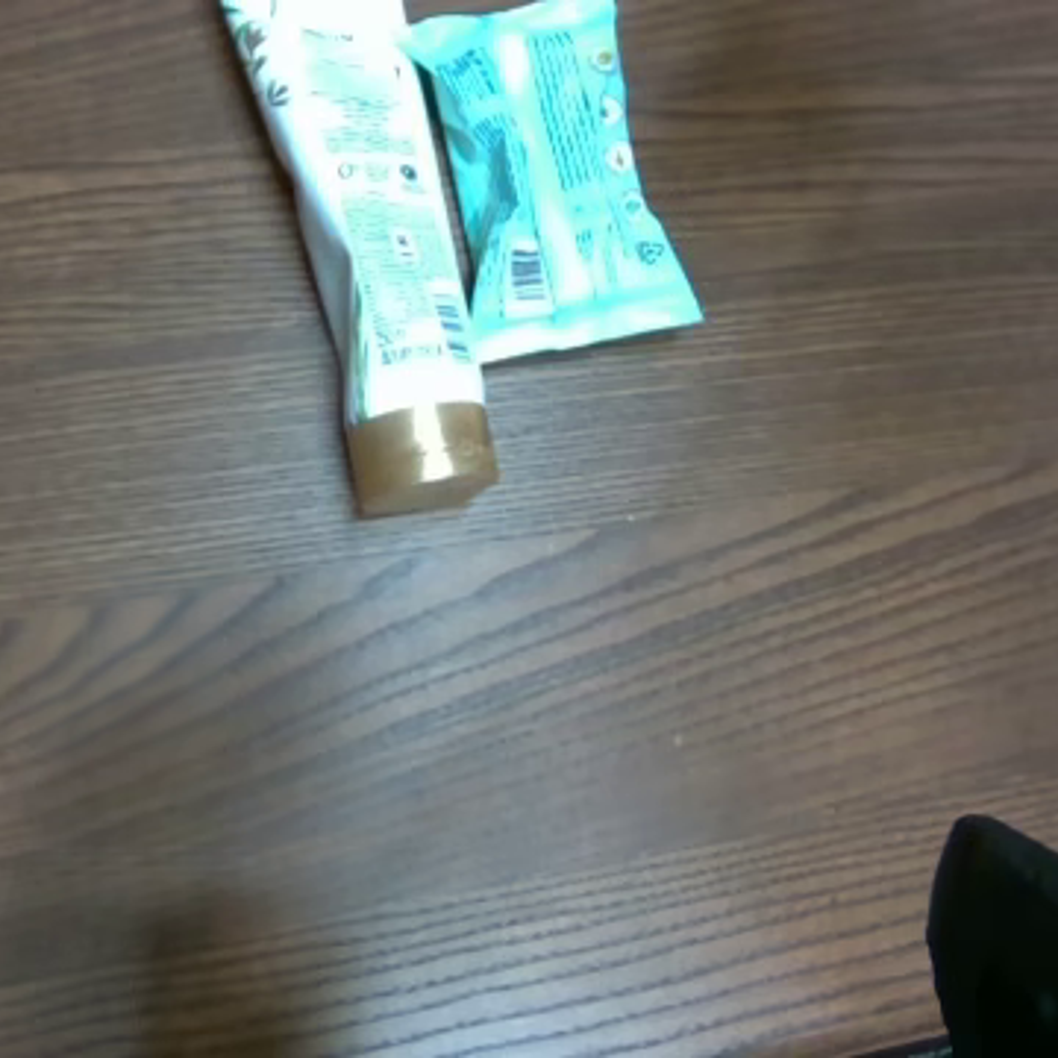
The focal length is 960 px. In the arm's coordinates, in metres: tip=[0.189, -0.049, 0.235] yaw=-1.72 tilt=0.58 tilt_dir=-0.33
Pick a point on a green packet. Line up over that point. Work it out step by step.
Green packet: at (583, 283)
Where the gripper would land: (328, 706)
Error right in the picture ≈ 0.085 m
Error up in the picture ≈ 0.151 m
Picture right, in the arm's axes = (cos(yaw), sin(yaw)) = (cos(-1.72), sin(-1.72)) = (-0.149, -0.989)
Picture up, in the arm's axes = (-sin(yaw), cos(yaw)) = (0.989, -0.149)
Move = error right × picture right + error up × picture up = 0.085 × (-0.149, -0.989) + 0.151 × (0.989, -0.149) = (0.137, -0.107) m
Target = tip + move = (0.189, -0.049) + (0.137, -0.107) = (0.326, -0.156) m
Distance to move = √(0.137² + (-0.107)²) = 0.174 m
Lined up before moving (within 0.02 m)? 0.174 ≥ 0.02, so no
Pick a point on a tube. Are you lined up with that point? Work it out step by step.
Tube: at (315, 45)
Where the gripper would land: (328, 706)
Error right in the picture ≈ -0.011 m
Error up in the picture ≈ 0.230 m
Picture right, in the arm's axes = (cos(yaw), sin(yaw)) = (cos(-1.72), sin(-1.72)) = (-0.149, -0.989)
Picture up, in the arm's axes = (-sin(yaw), cos(yaw)) = (0.989, -0.149)
Move = error right × picture right + error up × picture up = -0.011 × (-0.149, -0.989) + 0.230 × (0.989, -0.149) = (0.229, -0.023) m
Target = tip + move = (0.189, -0.049) + (0.229, -0.023) = (0.418, -0.072) m
Distance to move = √(0.229² + (-0.023)²) = 0.230 m
Lined up (within 0.02 m)? 0.230 ≥ 0.02, so no
